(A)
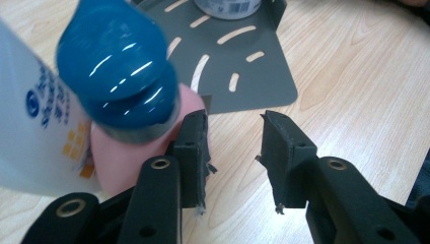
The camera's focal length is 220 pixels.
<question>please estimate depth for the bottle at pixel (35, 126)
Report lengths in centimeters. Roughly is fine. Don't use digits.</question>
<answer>nine centimetres</answer>
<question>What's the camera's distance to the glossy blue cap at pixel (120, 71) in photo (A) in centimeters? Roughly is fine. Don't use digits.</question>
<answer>seven centimetres</answer>
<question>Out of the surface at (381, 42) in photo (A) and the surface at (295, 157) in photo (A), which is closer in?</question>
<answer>the surface at (295, 157) in photo (A)</answer>
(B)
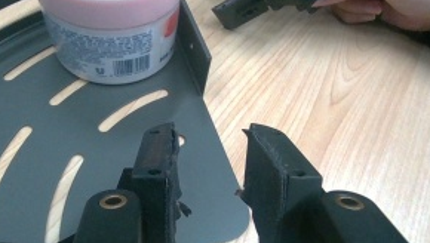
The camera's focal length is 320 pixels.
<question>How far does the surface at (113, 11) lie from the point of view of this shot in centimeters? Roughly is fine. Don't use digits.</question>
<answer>eighteen centimetres</answer>
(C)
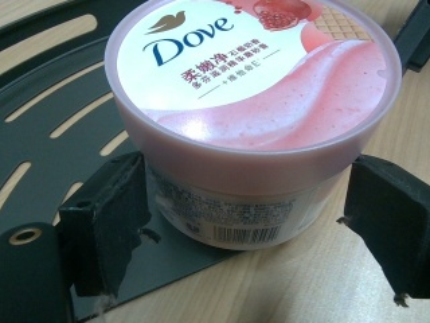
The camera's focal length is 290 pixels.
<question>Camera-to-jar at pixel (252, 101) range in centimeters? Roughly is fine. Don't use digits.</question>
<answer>eight centimetres</answer>
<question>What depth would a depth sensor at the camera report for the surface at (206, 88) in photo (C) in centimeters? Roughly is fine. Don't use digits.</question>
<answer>eight centimetres</answer>
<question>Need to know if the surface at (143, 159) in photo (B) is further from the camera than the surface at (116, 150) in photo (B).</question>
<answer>no</answer>
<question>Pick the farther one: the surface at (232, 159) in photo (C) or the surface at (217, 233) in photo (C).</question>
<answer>the surface at (217, 233) in photo (C)</answer>
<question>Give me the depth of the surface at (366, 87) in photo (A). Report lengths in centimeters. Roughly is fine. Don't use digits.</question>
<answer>twenty-five centimetres</answer>
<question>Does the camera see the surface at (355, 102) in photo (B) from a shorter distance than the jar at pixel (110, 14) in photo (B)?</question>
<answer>no</answer>
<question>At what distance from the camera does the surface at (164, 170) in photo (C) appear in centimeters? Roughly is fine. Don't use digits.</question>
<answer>eight centimetres</answer>
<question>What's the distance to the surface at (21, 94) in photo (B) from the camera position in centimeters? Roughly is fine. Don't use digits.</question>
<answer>twenty-one centimetres</answer>
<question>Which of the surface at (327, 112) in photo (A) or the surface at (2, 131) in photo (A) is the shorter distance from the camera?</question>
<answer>the surface at (2, 131) in photo (A)</answer>
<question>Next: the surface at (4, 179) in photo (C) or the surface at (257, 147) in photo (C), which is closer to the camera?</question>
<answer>the surface at (257, 147) in photo (C)</answer>
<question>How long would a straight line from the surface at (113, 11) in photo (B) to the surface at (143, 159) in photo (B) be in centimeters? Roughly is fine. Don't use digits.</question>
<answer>twelve centimetres</answer>
